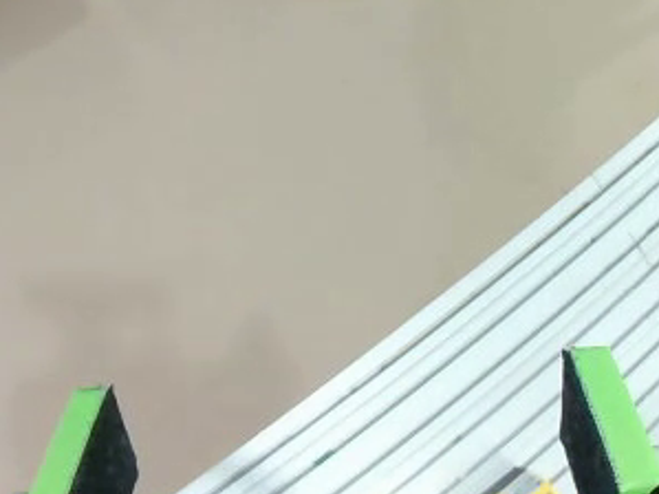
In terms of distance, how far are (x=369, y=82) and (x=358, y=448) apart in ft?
1.00

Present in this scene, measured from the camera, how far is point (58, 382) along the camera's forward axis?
470 mm

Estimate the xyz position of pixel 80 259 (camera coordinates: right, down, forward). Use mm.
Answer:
(-153, 9, 476)

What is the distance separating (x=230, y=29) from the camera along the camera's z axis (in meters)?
0.50

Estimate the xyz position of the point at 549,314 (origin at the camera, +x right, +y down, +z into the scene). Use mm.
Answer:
(195, 62, 692)

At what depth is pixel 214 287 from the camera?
49.3 cm

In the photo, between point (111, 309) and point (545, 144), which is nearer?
point (111, 309)

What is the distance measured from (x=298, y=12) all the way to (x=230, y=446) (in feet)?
0.93

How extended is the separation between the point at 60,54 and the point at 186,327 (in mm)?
190

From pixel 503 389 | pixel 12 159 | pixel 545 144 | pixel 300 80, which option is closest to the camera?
pixel 12 159

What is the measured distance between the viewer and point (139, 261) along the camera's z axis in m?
0.48

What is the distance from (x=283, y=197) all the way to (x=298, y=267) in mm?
46

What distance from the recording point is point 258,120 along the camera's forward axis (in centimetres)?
50.4

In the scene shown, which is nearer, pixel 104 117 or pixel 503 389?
pixel 104 117

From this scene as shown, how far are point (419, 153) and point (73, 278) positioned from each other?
0.779 ft

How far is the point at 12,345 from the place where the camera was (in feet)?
1.53

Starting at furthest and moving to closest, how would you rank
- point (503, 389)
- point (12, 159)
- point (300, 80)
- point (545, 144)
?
point (503, 389) > point (545, 144) > point (300, 80) > point (12, 159)

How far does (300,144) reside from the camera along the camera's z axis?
509 mm

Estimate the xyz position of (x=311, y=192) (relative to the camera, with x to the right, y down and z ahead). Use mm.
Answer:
(-11, -34, 509)

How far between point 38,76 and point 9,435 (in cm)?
22.6

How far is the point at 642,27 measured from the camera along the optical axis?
1.871 ft

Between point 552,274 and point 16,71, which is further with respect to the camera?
point 552,274

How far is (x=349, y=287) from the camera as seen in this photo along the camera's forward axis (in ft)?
1.68
